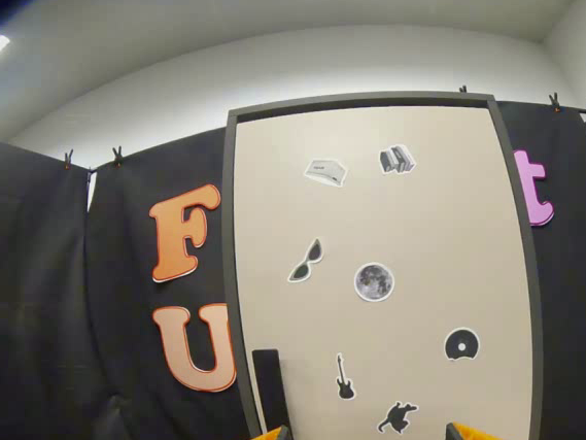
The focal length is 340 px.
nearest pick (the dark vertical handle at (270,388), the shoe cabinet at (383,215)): The dark vertical handle.
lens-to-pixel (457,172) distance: 14.4 inches.
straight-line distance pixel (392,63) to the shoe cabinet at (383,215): 45.7 inches.
